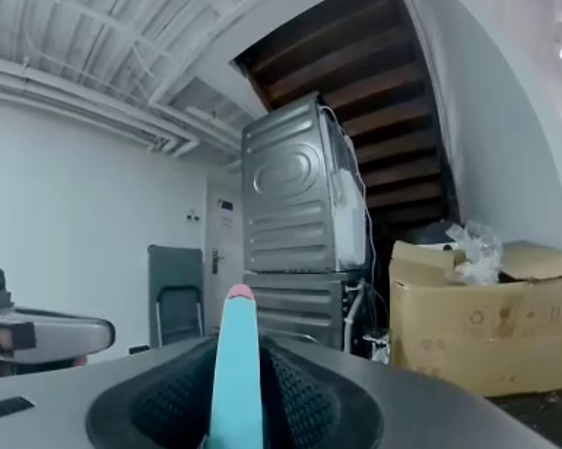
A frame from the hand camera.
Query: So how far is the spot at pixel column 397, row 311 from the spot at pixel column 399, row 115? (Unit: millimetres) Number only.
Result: 1615
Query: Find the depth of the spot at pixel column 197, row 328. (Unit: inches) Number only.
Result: 79.8
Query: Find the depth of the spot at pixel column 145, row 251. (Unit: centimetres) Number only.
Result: 191.6
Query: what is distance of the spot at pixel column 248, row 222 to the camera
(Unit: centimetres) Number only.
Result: 109.3
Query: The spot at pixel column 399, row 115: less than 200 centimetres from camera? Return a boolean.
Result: True
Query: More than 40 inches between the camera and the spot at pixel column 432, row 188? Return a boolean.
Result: True
